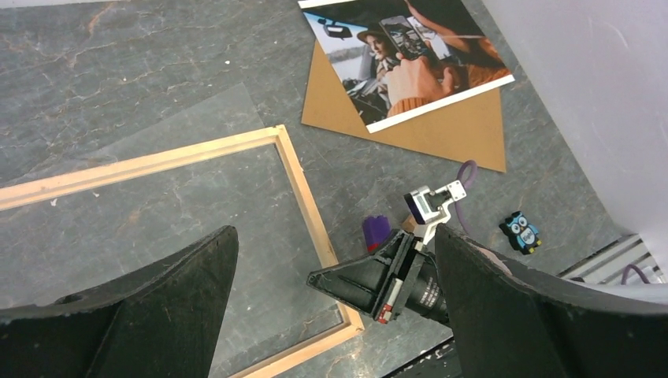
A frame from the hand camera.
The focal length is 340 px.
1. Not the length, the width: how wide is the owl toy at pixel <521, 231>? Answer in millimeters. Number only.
70
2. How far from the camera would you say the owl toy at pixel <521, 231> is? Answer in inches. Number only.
23.8
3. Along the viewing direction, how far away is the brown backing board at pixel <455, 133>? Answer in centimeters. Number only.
65.6
